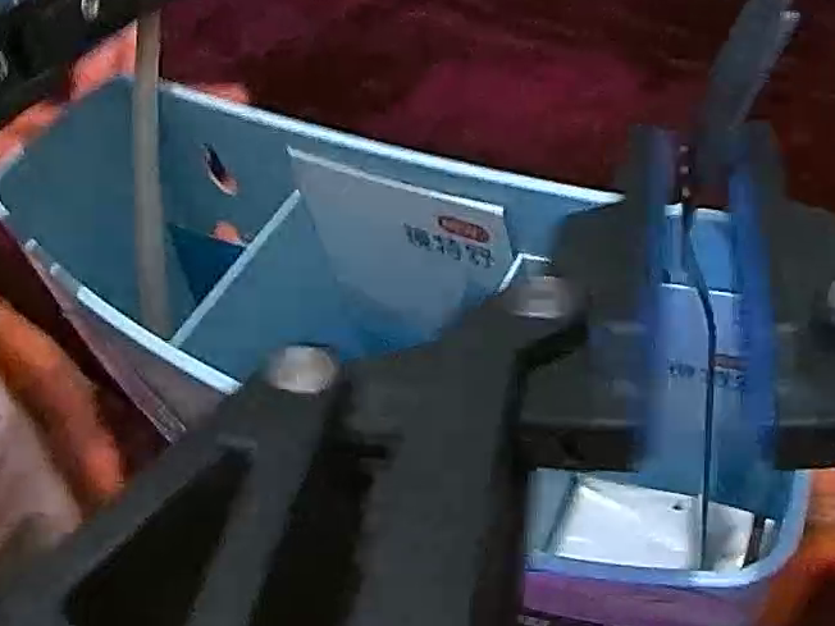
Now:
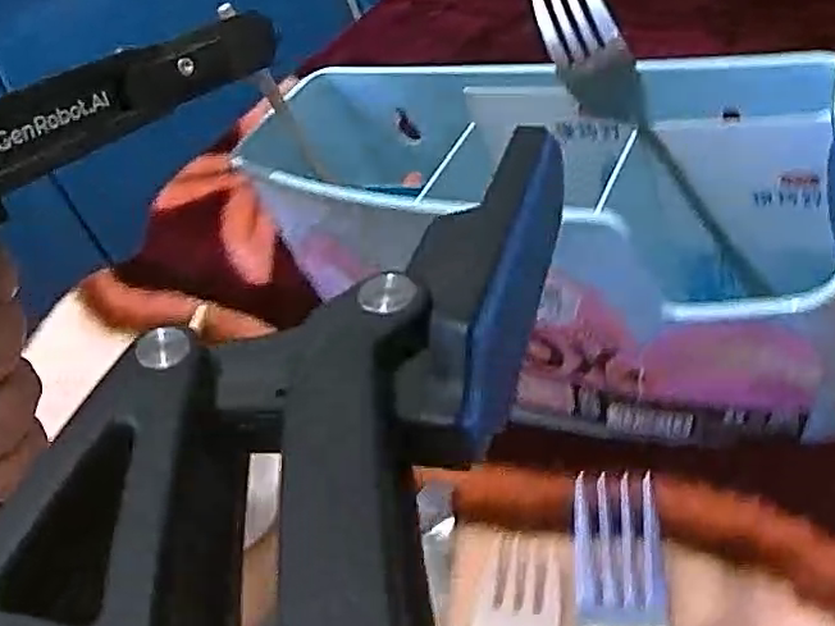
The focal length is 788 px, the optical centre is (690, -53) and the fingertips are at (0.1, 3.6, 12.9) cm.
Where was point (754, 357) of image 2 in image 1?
[644, 605]
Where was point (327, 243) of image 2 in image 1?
[83, 324]
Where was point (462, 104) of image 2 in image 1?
[287, 166]
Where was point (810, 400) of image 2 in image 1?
out of view
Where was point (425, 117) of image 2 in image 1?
[241, 165]
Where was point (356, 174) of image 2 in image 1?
[155, 212]
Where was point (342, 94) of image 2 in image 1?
[140, 113]
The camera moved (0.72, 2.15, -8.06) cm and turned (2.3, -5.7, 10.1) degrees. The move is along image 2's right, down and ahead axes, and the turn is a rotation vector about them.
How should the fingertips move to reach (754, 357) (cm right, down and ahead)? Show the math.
Same point in image 1: (644, 605)
Lens distortion: too large to triangulate
Depth ≈ 19.0 cm
Right of the camera ≈ 1.7 cm
Down from the camera ≈ 11.0 cm
Offset = (right, down, depth) − fingertips = (1.7, 11.0, 19.0) − (0.1, 3.6, 12.9) = (1.6, 7.4, 6.1) cm
If I closed now, would that point be between the fingertips? no
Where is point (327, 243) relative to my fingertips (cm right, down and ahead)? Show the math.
Same point in image 1: (83, 324)
Lens distortion: too large to triangulate
Depth ≈ 21.5 cm
Right of the camera ≈ -11.4 cm
Down from the camera ≈ 9.3 cm
Offset = (right, down, depth) − fingertips = (-11.4, 9.3, 21.5) − (0.1, 3.6, 12.9) = (-11.5, 5.7, 8.6) cm
If I closed now, would that point be between the fingertips? no
